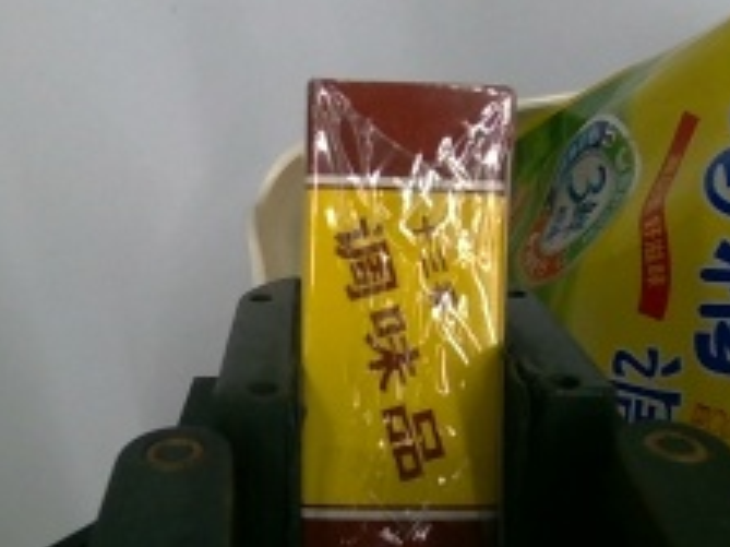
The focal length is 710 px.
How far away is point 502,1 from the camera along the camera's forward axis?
25.1cm

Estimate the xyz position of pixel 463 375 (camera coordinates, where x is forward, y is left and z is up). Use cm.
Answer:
(8.5, -1.1, -1.2)

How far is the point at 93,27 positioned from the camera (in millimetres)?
232

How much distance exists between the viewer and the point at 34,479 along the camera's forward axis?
23.6cm

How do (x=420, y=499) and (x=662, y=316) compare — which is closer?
(x=420, y=499)

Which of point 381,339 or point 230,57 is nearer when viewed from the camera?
point 381,339

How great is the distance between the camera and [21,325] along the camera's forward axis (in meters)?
0.233

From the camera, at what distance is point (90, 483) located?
239 millimetres

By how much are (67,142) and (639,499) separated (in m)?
0.219

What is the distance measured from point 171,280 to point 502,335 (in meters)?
0.174

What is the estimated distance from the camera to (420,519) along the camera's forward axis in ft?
0.275

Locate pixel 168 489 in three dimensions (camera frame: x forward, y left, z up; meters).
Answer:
(0.062, 0.018, -0.019)

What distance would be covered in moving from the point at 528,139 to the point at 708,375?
11.5 centimetres

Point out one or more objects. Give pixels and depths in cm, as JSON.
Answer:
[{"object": "small box", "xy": [404, 352], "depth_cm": 8.5}]

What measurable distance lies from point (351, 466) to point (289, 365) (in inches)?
0.58

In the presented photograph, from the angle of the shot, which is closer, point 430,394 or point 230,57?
point 430,394

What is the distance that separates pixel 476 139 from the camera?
0.283 ft

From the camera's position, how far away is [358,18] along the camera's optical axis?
0.801 ft
